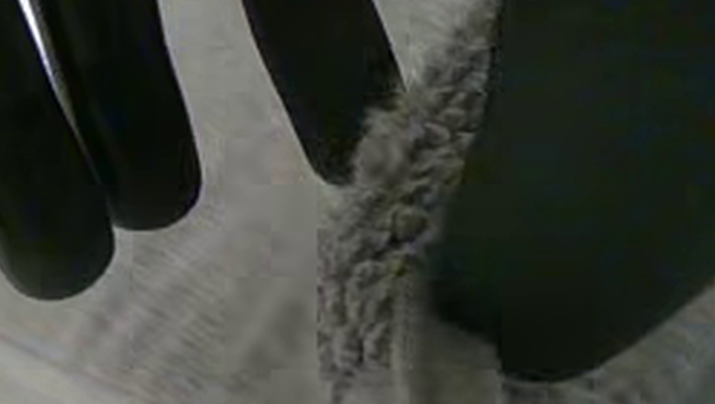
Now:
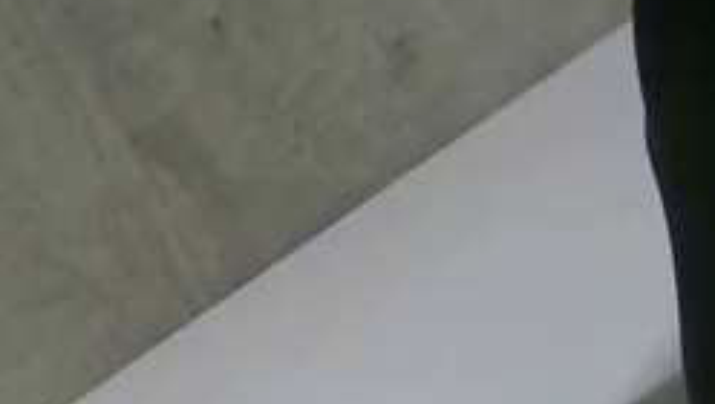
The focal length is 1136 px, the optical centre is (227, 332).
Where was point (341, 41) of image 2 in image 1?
out of view
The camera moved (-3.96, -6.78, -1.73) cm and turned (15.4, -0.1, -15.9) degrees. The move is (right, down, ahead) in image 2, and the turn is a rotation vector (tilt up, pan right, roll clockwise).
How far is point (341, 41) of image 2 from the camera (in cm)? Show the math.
Match in image 1: out of view, so can't triangulate
Depth ~ 75.5 cm
